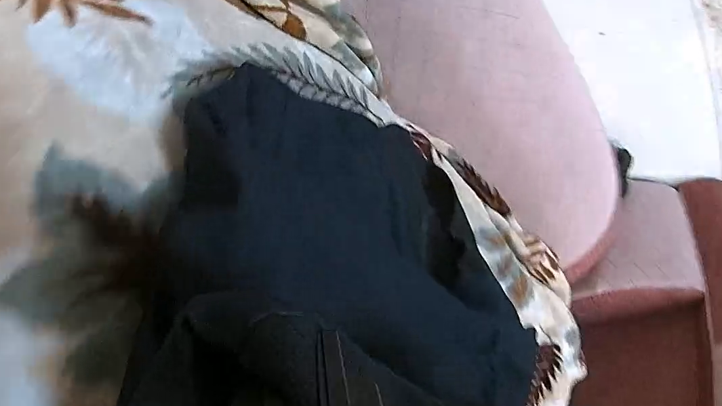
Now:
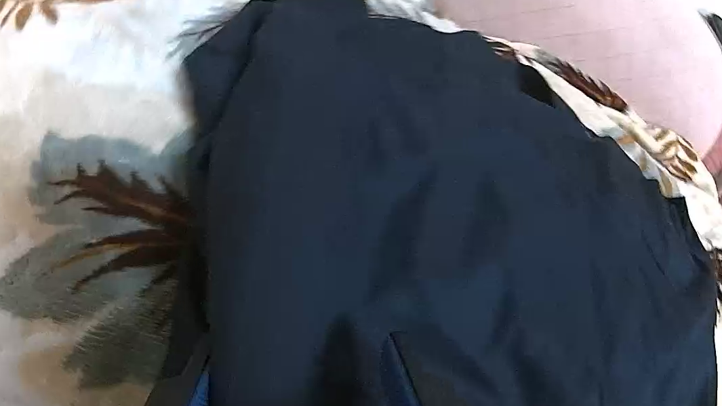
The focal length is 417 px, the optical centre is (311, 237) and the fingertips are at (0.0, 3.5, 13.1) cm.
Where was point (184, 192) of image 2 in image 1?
[155, 237]
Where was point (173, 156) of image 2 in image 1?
[151, 200]
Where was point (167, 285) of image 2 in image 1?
[137, 312]
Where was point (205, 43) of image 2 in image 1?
[198, 94]
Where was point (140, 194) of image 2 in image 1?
[123, 231]
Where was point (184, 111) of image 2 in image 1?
[167, 157]
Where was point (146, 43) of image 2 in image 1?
[146, 76]
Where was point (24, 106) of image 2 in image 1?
[33, 110]
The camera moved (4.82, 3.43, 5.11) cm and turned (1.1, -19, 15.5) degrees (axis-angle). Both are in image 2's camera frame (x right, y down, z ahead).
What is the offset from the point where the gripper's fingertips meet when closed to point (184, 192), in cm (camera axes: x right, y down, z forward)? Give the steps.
Match in image 1: (155, 237)
Lens distortion: small
Corrected for the turn = (155, 237) rotated by (-1.1, 19, -15.5) degrees = (305, 266)
Disparity in x = 305 − 184 = 121 px
Pixels from centre = 305 − 311 = -6 px
Depth = (focal length × move right − pixels from centre × move ahead) ÷ disparity = (417 × 4.82 − (-6) × 5.11) ÷ 121 = (2009.94 − (-30.66)) ÷ 121 = 2040.6 ÷ 121 = 16.9 cm
Right of the camera ≈ -5.3 cm
Down from the camera ≈ -1.9 cm
Offset = (right, down, depth) − fingertips = (-5.3, -1.9, 16.9) − (0.0, 3.5, 13.1) = (-5.3, -5.4, 3.8) cm
Between the fingers? no
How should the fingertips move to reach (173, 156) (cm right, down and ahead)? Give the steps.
Match in image 1: (151, 200)
Lens distortion: small
Corrected for the turn = (151, 200) rotated by (-1.1, 19, -15.5) degrees = (292, 233)
Disparity in x = 292 − 173 = 119 px
Pixels from centre = 292 − 311 = -19 px
Depth = (focal length × move right − pixels from centre × move ahead) ÷ disparity = (417 × 4.82 − (-19) × 5.11) ÷ 119 = (2009.94 − (-97.09)) ÷ 119 = 2107.03 ÷ 119 = 17.7 cm
Right of the camera ≈ -6.2 cm
Down from the camera ≈ -3.6 cm
Offset = (right, down, depth) − fingertips = (-6.2, -3.6, 17.7) − (0.0, 3.5, 13.1) = (-6.2, -7.1, 4.6) cm
Between the fingers? no
